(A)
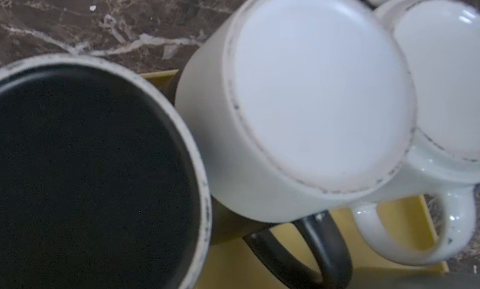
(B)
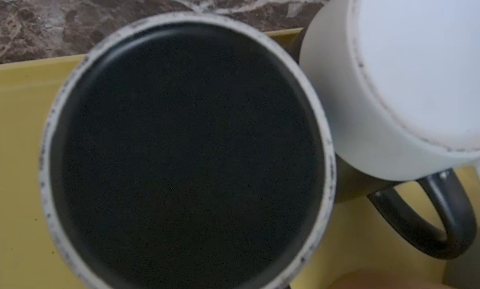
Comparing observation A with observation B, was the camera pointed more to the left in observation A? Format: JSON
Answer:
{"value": "no"}
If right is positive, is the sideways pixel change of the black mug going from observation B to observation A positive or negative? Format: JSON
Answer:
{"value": "negative"}
